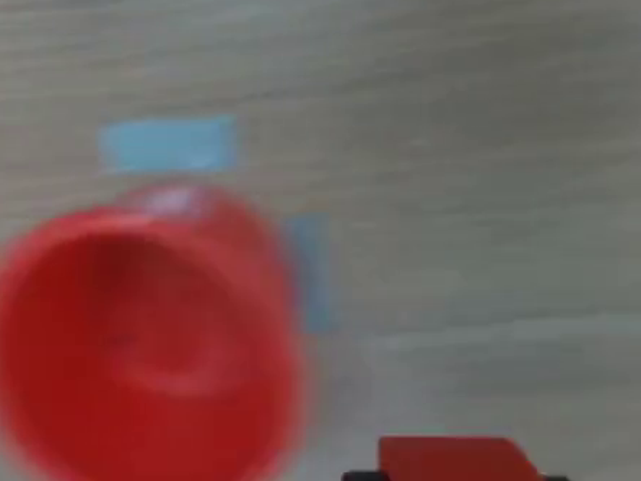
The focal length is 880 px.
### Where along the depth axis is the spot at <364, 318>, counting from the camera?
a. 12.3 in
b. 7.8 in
a

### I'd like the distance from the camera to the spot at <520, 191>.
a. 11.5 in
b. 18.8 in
a

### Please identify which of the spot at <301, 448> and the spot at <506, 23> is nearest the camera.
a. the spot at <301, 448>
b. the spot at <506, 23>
b

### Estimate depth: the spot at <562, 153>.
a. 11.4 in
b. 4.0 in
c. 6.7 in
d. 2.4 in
a

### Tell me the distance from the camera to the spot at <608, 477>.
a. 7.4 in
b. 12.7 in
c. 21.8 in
b

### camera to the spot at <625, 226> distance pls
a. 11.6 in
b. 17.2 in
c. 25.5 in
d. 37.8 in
a

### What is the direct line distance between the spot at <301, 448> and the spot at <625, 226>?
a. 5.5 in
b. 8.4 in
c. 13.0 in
a

